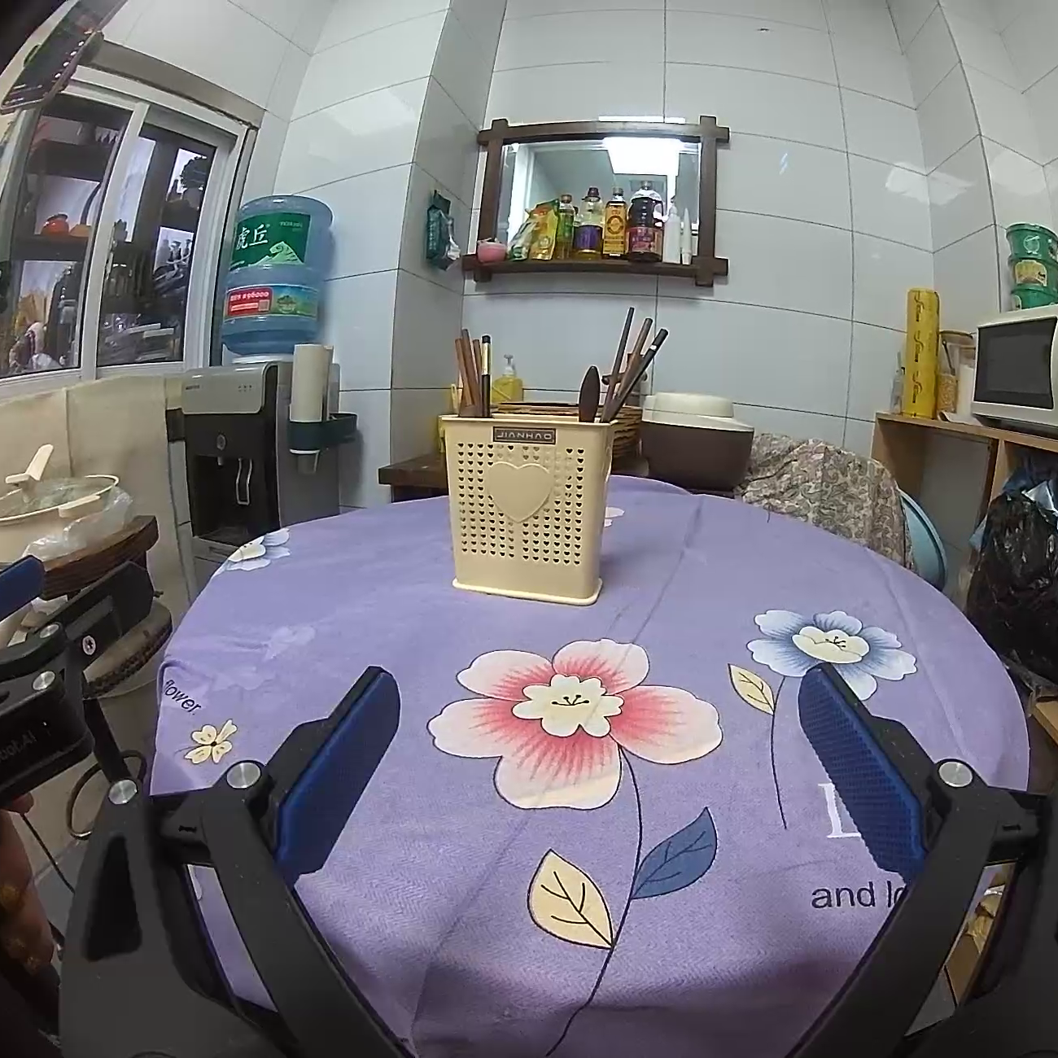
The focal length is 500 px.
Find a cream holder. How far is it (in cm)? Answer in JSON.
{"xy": [527, 522], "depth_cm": 41.5}
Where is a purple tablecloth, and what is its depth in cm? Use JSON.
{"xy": [404, 586], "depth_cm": 43.6}
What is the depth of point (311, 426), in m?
0.92
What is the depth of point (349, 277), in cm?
102.8
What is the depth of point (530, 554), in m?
0.42
